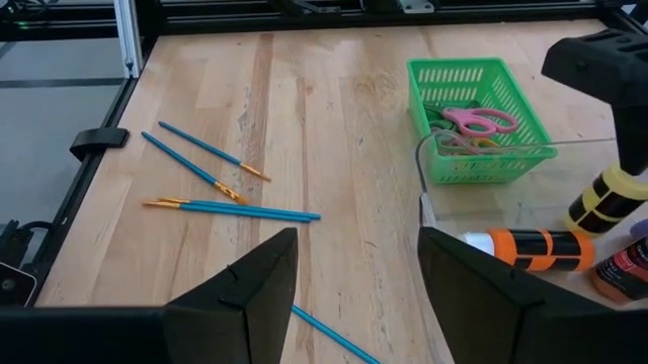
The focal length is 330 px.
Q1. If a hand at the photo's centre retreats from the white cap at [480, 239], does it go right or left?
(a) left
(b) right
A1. a

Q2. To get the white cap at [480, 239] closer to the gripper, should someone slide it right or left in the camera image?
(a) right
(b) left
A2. b

